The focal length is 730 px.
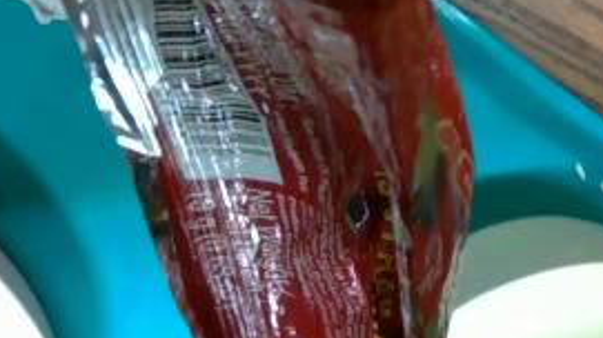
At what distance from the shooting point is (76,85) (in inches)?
7.93

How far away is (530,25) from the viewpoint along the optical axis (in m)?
0.194

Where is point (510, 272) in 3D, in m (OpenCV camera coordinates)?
(0.053, 0.026, 0.178)

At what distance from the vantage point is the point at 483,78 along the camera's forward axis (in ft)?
0.642

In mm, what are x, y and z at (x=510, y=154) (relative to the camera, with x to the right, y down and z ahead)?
(62, -4, 208)

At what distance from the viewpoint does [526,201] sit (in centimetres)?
21.5

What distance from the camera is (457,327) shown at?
0.579ft

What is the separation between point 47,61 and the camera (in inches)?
7.83

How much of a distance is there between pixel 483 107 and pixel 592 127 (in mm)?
32

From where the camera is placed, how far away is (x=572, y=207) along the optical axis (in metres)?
0.216

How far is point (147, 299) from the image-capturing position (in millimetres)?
232

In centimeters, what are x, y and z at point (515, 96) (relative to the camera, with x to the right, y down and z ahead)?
(6.0, -2.0, 19.7)

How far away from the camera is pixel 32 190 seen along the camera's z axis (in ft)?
0.709
